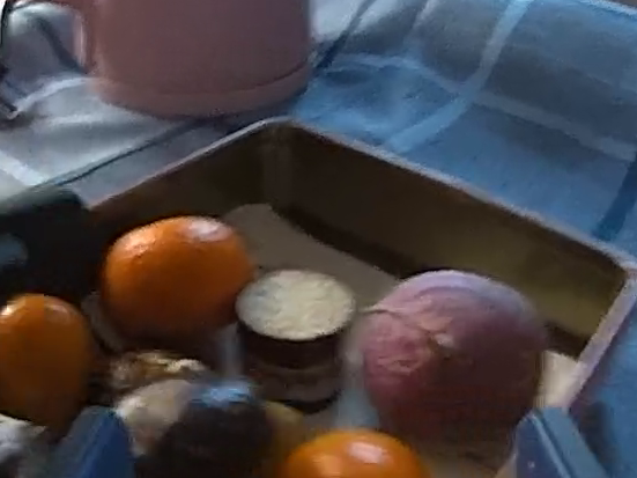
| spatial distance the purple round fruit at (451, 360) to the dark brown fruit at (202, 453) | 6.3 cm |
| object width the purple round fruit at (451, 360) | 4.9 cm |
| the dark brown fruit at (202, 453) or the purple round fruit at (451, 360) in front | the dark brown fruit |
